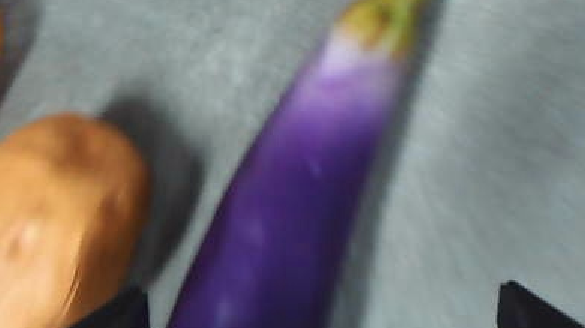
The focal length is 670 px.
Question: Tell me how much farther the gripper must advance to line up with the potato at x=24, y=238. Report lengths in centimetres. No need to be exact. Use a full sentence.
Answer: The approach-axis offset between the TCP and the potato at x=24, y=238 is 8cm.

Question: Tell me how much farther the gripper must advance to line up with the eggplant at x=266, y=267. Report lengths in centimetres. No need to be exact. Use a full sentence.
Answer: The approach-axis offset between the TCP and the eggplant at x=266, y=267 is 7cm.

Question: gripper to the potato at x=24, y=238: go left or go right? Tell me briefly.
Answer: Measured against the claw, the potato at x=24, y=238 lies left.

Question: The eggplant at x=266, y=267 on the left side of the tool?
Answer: Yes

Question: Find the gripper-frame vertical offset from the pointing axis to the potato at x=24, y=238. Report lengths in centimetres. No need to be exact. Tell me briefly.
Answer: It's 3cm down.

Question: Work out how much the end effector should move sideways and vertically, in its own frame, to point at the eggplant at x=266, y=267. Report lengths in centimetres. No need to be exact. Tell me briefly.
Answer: Move 2cm left and 3cm down.

